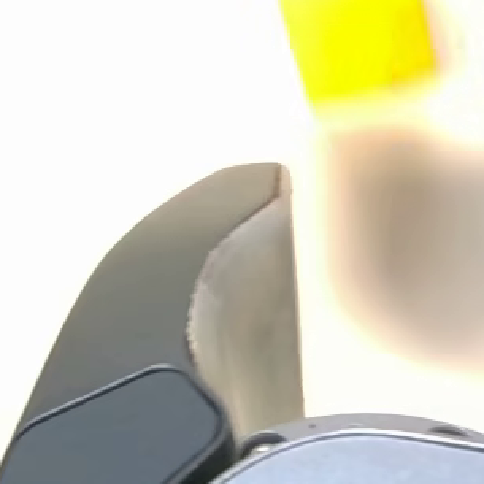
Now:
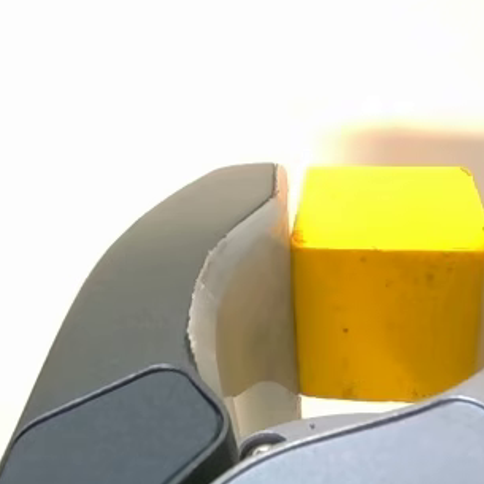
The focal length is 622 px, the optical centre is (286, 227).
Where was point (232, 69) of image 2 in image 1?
[175, 103]
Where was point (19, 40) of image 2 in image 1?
out of view
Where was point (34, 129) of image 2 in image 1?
out of view
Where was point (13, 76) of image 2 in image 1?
out of view
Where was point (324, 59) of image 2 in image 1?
[254, 94]
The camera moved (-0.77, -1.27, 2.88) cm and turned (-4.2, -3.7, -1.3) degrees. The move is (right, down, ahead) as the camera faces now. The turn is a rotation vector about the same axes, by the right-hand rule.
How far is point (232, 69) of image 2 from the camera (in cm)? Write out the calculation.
Same point in image 1: (175, 103)
Lens distortion: small
Corrected for the turn = (175, 103) rotated by (4.2, 3.7, 1.3) degrees = (218, 54)
Parallax in y = 54 - 69 = -15 px
Pixels from centre = 54 - 227 = -173 px
Depth = (focal length × move down - pixels from centre × move ahead) / parallax = (622 × (-1.27) - (-173) × 2.88) / (-15) = (-789.94 - (-498.24)) / (-15) = -291.7 / (-15) = 19.4 cm
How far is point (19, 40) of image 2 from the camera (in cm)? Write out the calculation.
Same point in image 1: out of view, so can't triangulate
Depth by eye ≈ 20.9 cm
